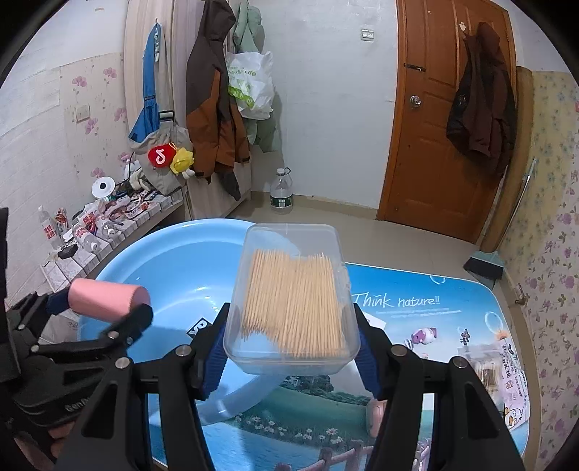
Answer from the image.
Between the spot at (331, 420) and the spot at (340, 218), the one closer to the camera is the spot at (331, 420).
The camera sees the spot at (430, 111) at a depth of 38.5 inches.
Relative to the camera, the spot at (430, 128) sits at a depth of 41.1 inches.
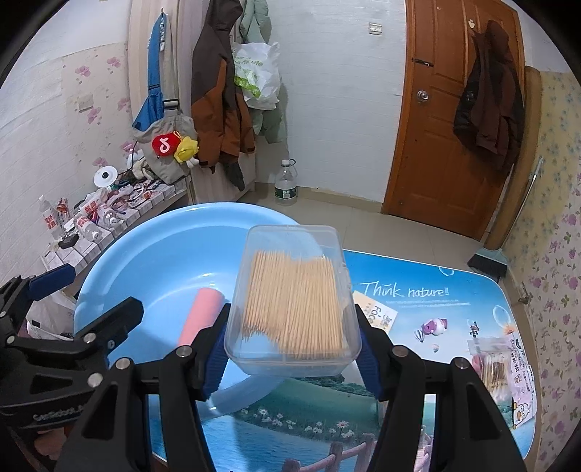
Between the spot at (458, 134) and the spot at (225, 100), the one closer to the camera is the spot at (225, 100).
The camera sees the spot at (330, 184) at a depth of 61.9 inches.
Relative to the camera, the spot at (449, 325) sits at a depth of 9.5 inches.
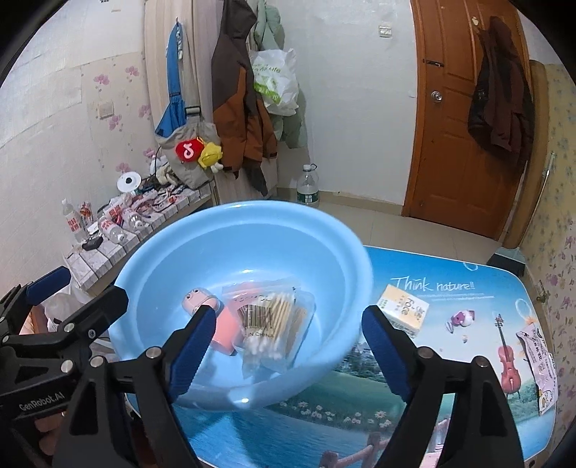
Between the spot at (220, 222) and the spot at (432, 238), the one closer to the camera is the spot at (220, 222).
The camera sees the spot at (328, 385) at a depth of 7.2 inches.
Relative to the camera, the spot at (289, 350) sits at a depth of 7.1 inches.
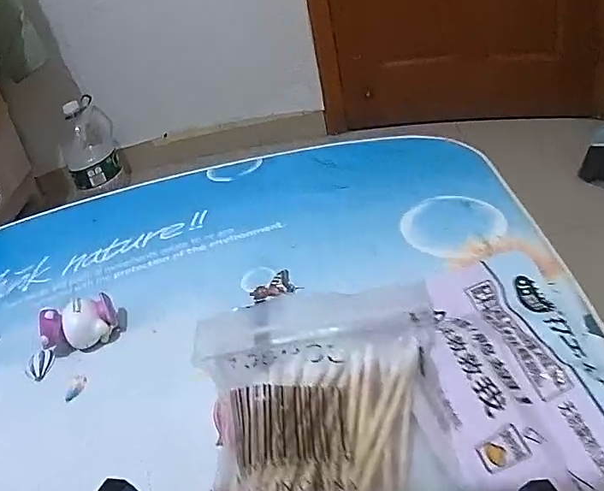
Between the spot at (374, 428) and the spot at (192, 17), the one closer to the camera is the spot at (374, 428).
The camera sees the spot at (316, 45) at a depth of 56.2 inches.
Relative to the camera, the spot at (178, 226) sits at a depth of 10.9 inches.
